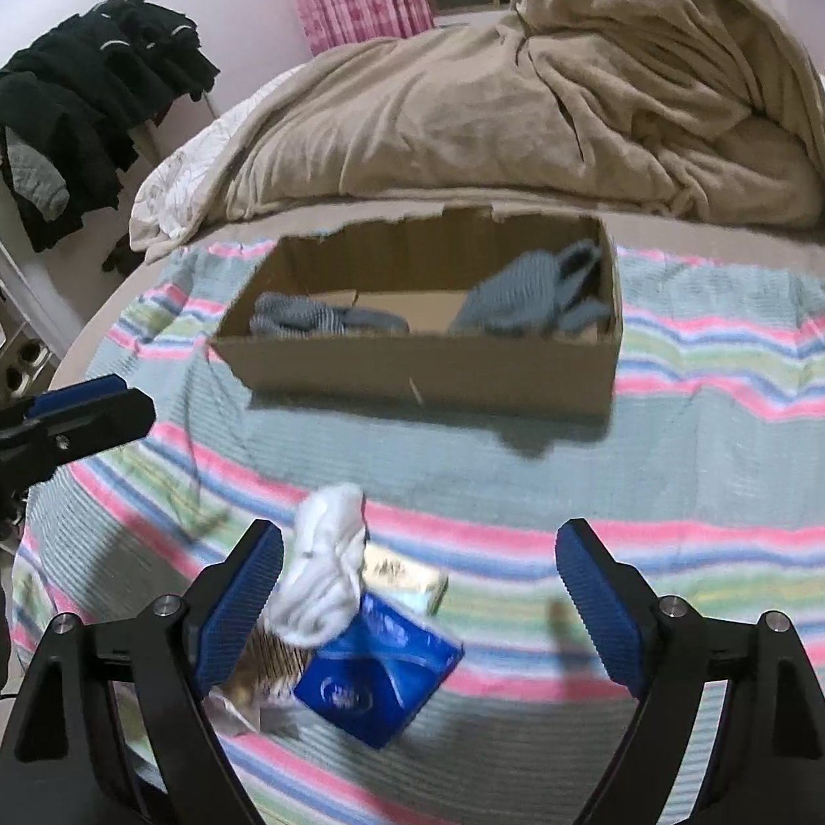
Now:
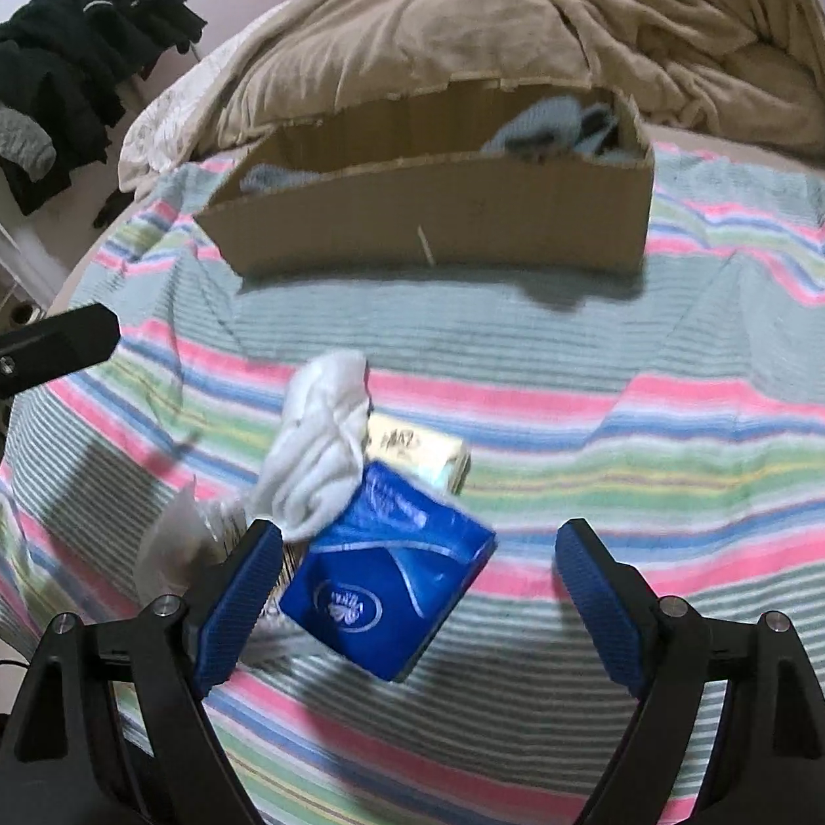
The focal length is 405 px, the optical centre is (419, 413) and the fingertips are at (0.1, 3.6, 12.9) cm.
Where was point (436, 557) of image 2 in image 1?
[415, 667]
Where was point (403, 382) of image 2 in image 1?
[394, 515]
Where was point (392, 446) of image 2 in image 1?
[383, 574]
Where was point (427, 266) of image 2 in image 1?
[417, 406]
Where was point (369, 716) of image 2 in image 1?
[360, 773]
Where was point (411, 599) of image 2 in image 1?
[396, 694]
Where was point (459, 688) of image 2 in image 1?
[431, 756]
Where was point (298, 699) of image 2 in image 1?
[302, 758]
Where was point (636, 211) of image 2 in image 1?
[604, 371]
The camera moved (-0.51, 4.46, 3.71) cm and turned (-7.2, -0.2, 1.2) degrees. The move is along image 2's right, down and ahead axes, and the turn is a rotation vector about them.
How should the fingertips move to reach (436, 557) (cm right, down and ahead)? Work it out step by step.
In image 1: (415, 667)
Lens distortion: too large to triangulate
Estimated depth: about 13.4 cm
Right of the camera: about 0.6 cm
Down from the camera: about 5.0 cm
From the fingertips = (right, down, depth) - fingertips = (0.6, 5.0, 13.4) - (0.1, 3.6, 12.9) = (0.5, 1.4, 0.5) cm
Between the fingers? maybe
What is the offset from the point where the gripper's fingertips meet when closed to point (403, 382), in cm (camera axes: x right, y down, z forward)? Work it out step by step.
In image 1: (394, 515)
Lens distortion: small
With the camera's turn undone = (394, 515) rotated by (7.2, 0.2, -1.2) degrees = (398, 463)
Shift in y = 463 - 382 = 81 px
Pixels from centre = 463 - 413 = 50 px
Depth = (focal length * move down - pixels from centre * move ahead) / shift = (405 * 4.46 - 50 * 3.71) / 81 = (1806.3 - 185.5) / 81 = 1620.8 / 81 = 20.0 cm
Right of the camera = (x - centre x) * depth / focal length = (403 - 419) * 20.0 / 405 = -0.8 cm
Down from the camera = (y - centre y) * depth / focal length = (382 - 413) * 20.0 / 405 = -1.5 cm
From the fingertips = (right, down, depth) - fingertips = (-0.8, -1.5, 20.0) - (0.1, 3.6, 12.9) = (-0.9, -5.1, 7.1) cm
Between the fingers? no
